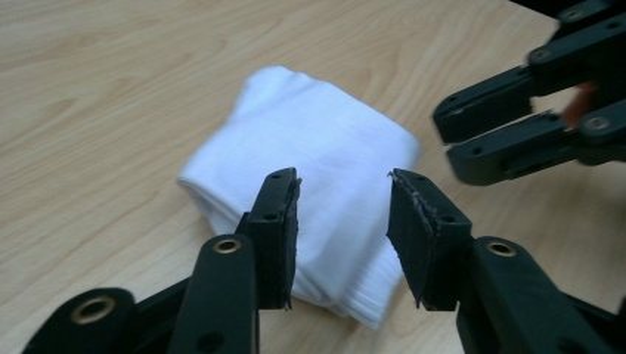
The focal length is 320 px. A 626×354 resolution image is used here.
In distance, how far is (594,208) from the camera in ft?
0.627

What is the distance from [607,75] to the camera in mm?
132

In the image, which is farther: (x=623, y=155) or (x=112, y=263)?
(x=112, y=263)

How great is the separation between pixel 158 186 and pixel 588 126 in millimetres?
183

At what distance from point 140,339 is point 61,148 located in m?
0.157

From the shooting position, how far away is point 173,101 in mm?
204

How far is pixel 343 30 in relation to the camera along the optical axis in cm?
29.2

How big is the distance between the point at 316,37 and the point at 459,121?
17.7cm

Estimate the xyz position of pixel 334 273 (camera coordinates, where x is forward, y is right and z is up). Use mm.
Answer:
(119, 8, -36)

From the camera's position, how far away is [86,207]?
5.95 inches

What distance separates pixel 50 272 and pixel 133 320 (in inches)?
4.17

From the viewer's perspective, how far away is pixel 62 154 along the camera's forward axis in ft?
0.552

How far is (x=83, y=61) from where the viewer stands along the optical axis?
218mm

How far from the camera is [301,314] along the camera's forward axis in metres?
0.134

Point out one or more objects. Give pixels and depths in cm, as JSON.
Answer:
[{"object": "sock", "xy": [318, 155], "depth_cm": 14.0}]

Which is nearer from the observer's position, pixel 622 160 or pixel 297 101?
pixel 622 160

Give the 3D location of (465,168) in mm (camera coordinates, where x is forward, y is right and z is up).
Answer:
(124, 60, 3)

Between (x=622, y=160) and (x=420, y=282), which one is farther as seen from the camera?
(x=622, y=160)
